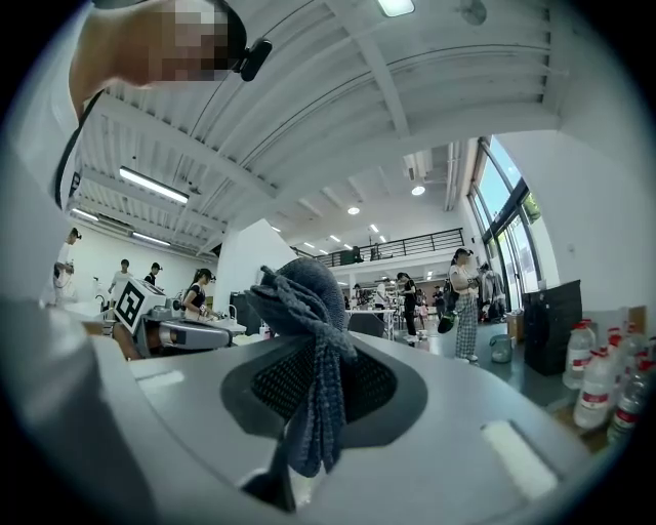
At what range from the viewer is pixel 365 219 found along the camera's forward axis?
7.828 meters

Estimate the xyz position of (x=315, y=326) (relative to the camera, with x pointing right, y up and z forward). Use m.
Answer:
(-0.009, -0.046, 0.098)

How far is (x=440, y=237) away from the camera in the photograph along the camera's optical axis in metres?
5.769

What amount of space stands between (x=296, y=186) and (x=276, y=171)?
359 millimetres

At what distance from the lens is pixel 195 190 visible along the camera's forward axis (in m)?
1.621

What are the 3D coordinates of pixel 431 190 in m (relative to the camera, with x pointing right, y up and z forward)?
(4.474, 2.956, 5.767)

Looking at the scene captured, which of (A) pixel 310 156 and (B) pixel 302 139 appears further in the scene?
(A) pixel 310 156

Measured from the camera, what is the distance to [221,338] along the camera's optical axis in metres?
0.171

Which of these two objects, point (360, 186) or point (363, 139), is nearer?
point (363, 139)

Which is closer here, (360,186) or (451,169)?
(451,169)

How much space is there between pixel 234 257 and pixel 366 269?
228.18 inches

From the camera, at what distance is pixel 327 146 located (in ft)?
5.185

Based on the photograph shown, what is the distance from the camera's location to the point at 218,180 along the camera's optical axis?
1987 mm

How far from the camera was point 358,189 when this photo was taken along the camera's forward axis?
6823mm

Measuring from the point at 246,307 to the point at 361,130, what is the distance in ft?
10.503

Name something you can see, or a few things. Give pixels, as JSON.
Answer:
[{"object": "cloth", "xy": [303, 297]}, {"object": "jugs", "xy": [595, 385]}]

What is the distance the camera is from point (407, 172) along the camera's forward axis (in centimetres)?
470.6

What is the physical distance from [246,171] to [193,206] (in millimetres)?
1802
